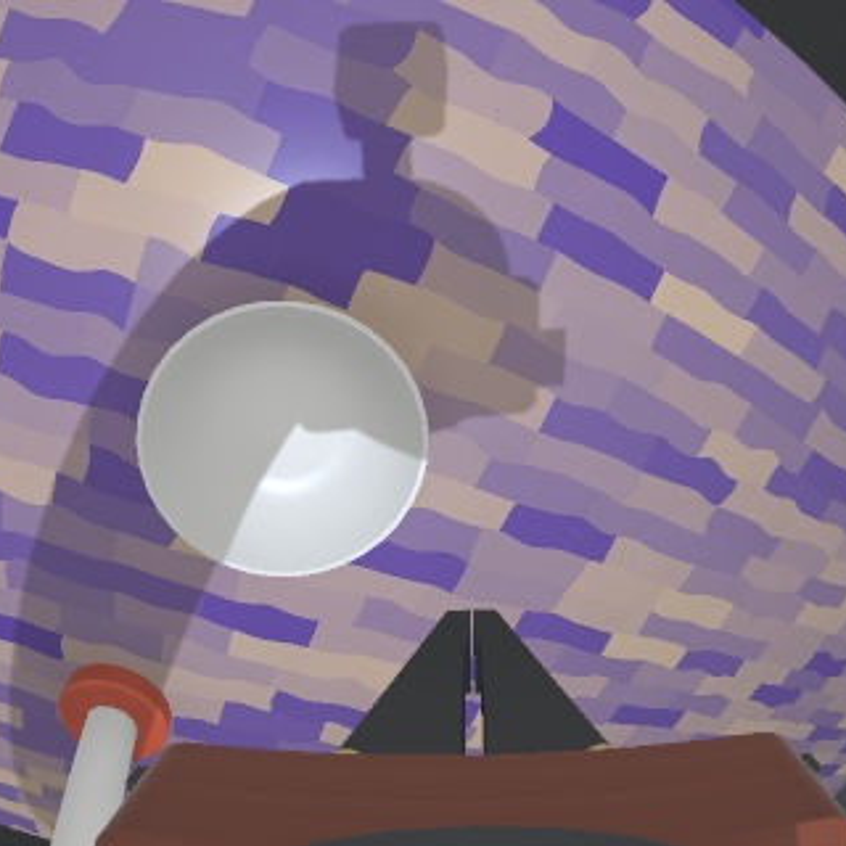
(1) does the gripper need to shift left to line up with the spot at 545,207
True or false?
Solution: false
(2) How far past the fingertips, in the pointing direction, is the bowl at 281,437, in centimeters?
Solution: 18.1
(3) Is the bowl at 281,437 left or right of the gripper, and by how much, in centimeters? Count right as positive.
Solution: -10.6
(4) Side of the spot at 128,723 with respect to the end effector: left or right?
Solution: left
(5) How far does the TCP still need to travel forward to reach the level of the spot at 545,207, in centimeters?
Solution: 18.1
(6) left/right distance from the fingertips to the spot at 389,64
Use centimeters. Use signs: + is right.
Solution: -4.1
